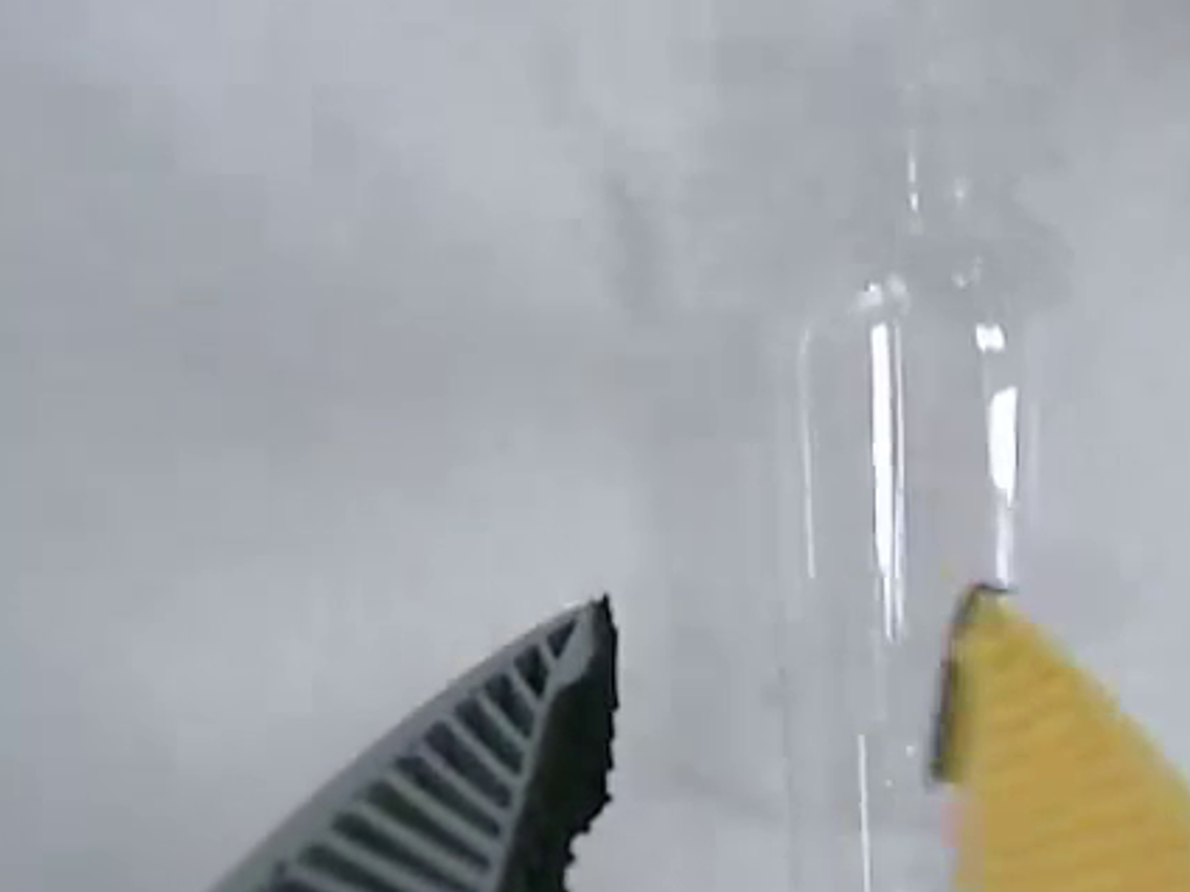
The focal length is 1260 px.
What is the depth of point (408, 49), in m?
0.171
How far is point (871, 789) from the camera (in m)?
0.194
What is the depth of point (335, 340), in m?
0.183
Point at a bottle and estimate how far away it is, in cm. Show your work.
Location: (899, 441)
Endpoints: (786, 554), (1016, 567)
Apparent size = √((1016 − 786)² + (567 − 554)²) = 230 px
Real size ≈ 3.3 cm
Distance = focal length × real size ÷ apparent size = 1260 × 3.3 ÷ 230 = 18.1 cm
